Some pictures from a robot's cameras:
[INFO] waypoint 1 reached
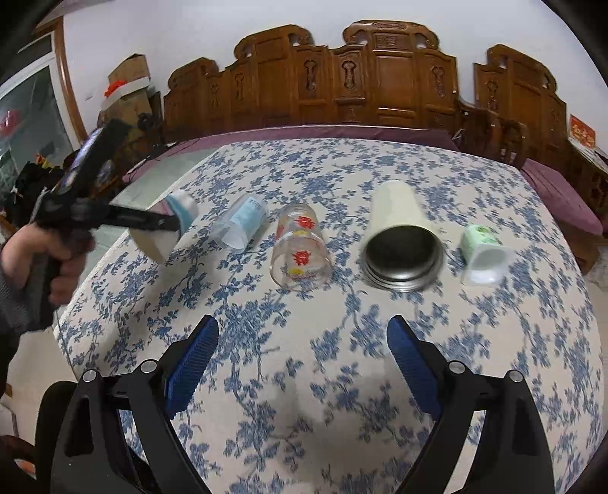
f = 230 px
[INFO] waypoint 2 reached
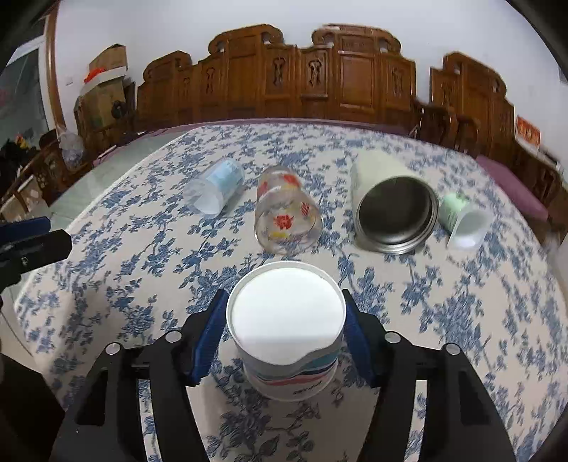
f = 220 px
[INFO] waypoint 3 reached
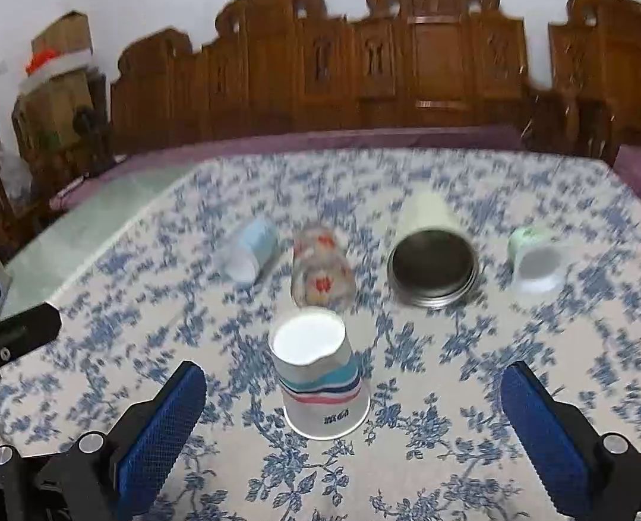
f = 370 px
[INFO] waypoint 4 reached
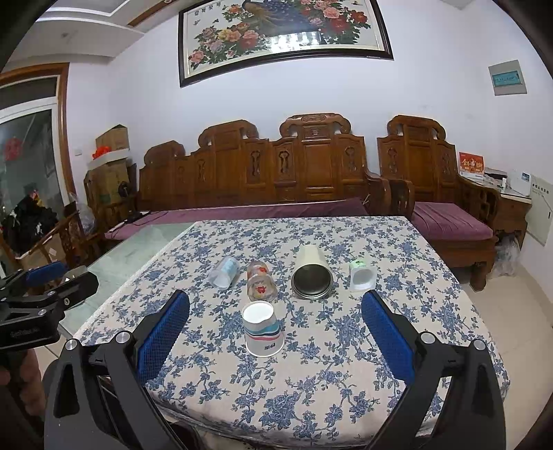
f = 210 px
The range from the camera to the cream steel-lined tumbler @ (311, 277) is 18.5 inches.
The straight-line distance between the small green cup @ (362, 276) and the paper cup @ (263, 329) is 10.2 inches.
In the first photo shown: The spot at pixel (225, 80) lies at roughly 47.1 inches from the camera.
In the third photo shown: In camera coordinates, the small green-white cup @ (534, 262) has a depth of 13.2 inches.
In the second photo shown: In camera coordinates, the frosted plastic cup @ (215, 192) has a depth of 10.2 inches.
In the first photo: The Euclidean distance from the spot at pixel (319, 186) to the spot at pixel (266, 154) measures 10.3 inches.
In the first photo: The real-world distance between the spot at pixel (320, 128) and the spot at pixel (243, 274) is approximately 41.8 inches.
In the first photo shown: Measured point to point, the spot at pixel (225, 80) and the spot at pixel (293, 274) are 63.1 inches apart.
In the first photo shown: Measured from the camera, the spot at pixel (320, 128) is 43.0 inches away.
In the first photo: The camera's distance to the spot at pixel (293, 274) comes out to 11.4 inches.
